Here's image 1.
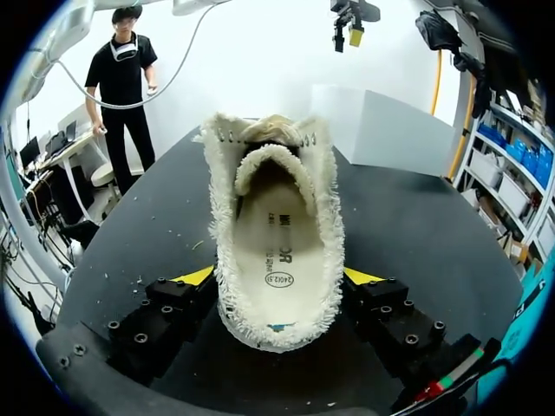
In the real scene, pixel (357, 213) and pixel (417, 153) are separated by 254 millimetres, point to point.
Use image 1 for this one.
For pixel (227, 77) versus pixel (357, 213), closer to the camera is pixel (357, 213).
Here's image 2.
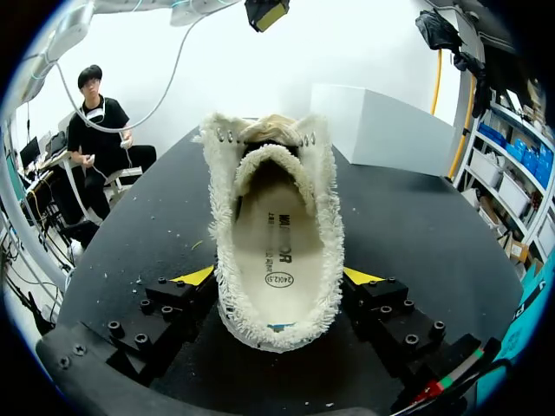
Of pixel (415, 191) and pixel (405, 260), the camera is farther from pixel (415, 191).
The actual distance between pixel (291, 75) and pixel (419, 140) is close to 1239 millimetres.
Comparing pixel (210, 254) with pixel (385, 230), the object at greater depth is pixel (385, 230).
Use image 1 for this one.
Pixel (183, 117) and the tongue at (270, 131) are 1525 millimetres apart.
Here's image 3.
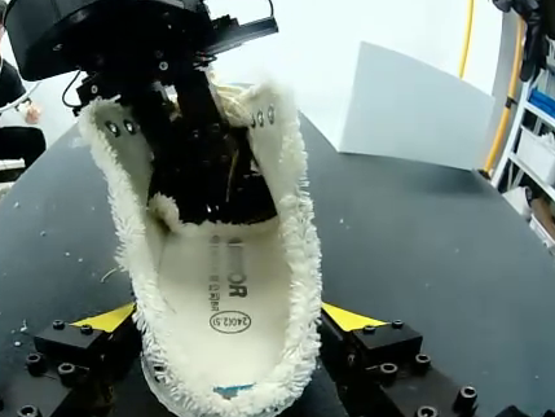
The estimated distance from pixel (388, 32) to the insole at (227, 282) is 1700 millimetres.
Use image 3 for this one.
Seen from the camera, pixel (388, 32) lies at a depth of 1262 millimetres.
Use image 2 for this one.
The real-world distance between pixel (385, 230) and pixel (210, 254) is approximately 179 millimetres.
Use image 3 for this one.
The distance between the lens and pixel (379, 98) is 297 millimetres.
